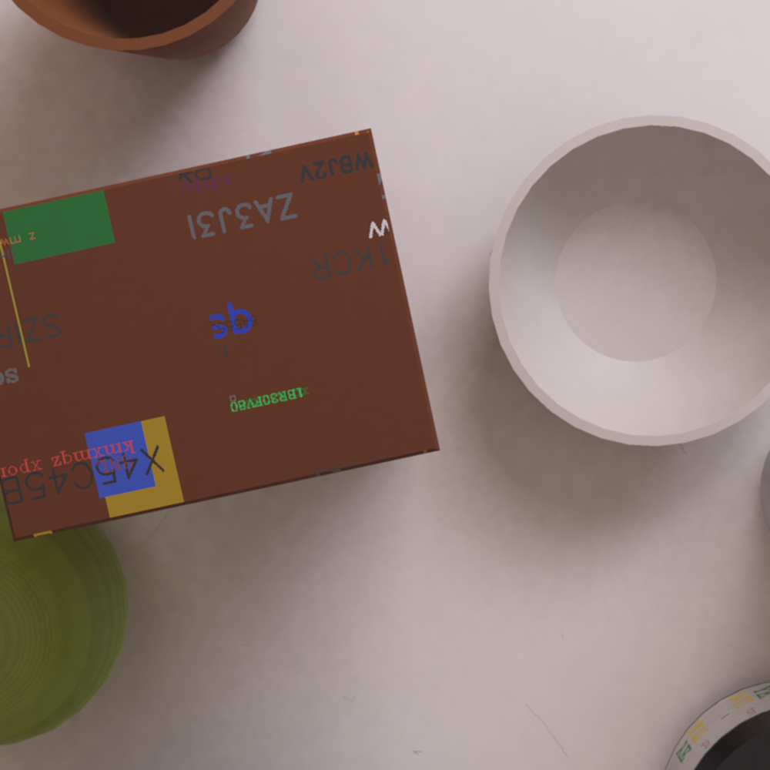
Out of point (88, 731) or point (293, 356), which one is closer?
point (293, 356)

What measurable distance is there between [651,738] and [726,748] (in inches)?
1.51

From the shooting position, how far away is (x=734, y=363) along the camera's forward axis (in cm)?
45.9

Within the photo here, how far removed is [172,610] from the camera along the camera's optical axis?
1.584 ft

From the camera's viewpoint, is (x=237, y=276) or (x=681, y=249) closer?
(x=237, y=276)

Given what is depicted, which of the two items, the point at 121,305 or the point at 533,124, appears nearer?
the point at 121,305

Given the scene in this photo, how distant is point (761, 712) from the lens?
17.86 inches

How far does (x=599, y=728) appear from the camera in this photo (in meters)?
0.485

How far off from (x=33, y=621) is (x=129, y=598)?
0.073 metres

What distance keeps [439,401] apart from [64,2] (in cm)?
16.9

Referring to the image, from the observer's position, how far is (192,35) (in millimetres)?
378

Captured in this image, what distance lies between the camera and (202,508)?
1.575ft

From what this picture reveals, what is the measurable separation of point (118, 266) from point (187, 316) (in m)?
0.018

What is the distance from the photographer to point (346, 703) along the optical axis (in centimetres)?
48.5

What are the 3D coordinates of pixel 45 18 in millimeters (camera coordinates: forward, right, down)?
(374, -87, -94)

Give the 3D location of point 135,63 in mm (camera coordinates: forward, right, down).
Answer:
(470, -80, -103)

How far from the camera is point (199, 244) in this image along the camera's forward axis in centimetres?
30.2
